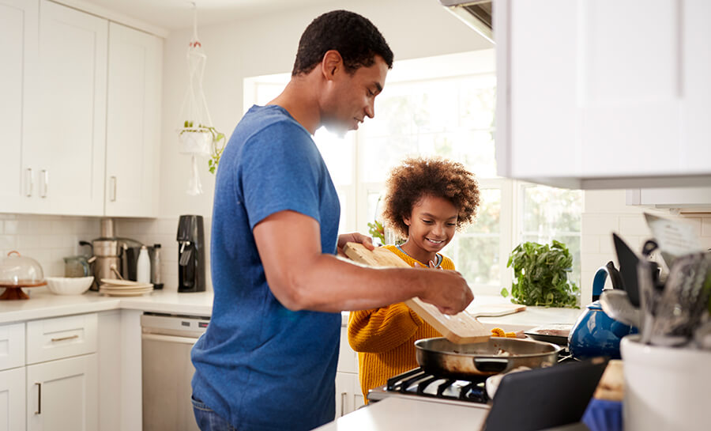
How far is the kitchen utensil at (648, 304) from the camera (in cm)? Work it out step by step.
Opposite edges: (646, 256), (649, 341)
Physical size ≈ 9.4 cm
Size in the image = √((649 - 646)² + (341 - 256)²) = 85 px
Focal length ≈ 650 px
Distance from the camera = focal length · physical size / size in the image = 650 · 9.4 / 85 = 71.9 cm
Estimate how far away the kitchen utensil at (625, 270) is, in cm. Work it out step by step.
Opposite edges: (623, 240), (636, 307)
Physical size ≈ 9.5 cm
Size in the image = √((636 - 623)² + (307 - 240)²) = 68 px
Distance from the camera = focal length · physical size / size in the image = 650 · 9.5 / 68 = 90.8 cm
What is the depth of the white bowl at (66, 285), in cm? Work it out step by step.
Opposite edges: (46, 285), (92, 284)
Physical size ≈ 26.1 cm
Size in the image = √((92 - 46)² + (285 - 284)²) = 46 px
Distance from the camera = focal length · physical size / size in the image = 650 · 26.1 / 46 = 368.8 cm
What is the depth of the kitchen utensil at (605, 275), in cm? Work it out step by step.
Opposite edges: (612, 261), (592, 302)
Physical size ≈ 10.6 cm
Size in the image = √((612 - 592)² + (302 - 261)²) = 46 px
Distance from the camera = focal length · physical size / size in the image = 650 · 10.6 / 46 = 149.8 cm
